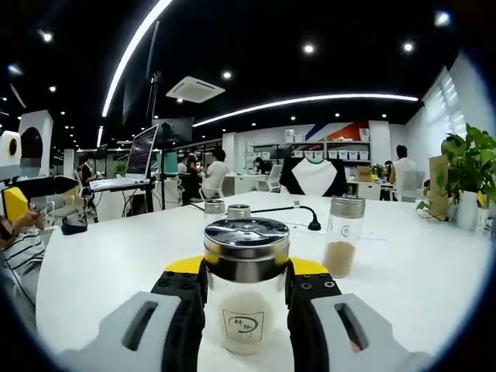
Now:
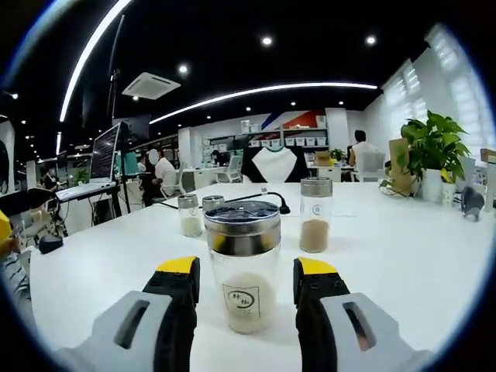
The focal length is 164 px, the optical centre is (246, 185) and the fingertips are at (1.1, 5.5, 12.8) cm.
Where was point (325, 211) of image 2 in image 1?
[353, 234]
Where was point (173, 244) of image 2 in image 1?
[195, 247]
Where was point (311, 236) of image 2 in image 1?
[335, 259]
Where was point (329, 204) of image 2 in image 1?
[359, 226]
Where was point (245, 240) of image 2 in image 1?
[248, 265]
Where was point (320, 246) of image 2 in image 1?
[344, 271]
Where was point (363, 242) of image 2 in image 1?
[389, 272]
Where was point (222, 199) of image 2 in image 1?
[247, 209]
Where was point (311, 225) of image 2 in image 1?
[337, 247]
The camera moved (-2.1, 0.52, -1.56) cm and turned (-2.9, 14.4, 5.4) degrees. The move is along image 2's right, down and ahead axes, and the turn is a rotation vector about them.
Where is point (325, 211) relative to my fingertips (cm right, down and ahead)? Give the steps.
In image 1: (353, 234)
Lens distortion: too large to triangulate
Depth by eye ≈ 23.4 cm
Right of the camera ≈ 12.3 cm
Down from the camera ≈ 4.2 cm
From the fingertips = (right, down, depth) − fingertips = (12.3, 4.2, 23.4) − (1.1, 5.5, 12.8) = (11.2, -1.3, 10.6) cm
Would closing now pinch that exact spot? no
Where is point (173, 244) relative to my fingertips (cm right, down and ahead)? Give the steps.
In image 1: (195, 247)
Lens distortion: too large to triangulate
Depth by eye ≈ 29.7 cm
Right of the camera ≈ -15.0 cm
Down from the camera ≈ 12.1 cm
From the fingertips = (right, down, depth) − fingertips = (-15.0, 12.1, 29.7) − (1.1, 5.5, 12.8) = (-16.1, 6.6, 16.9) cm
Would closing now pinch that exact spot? no
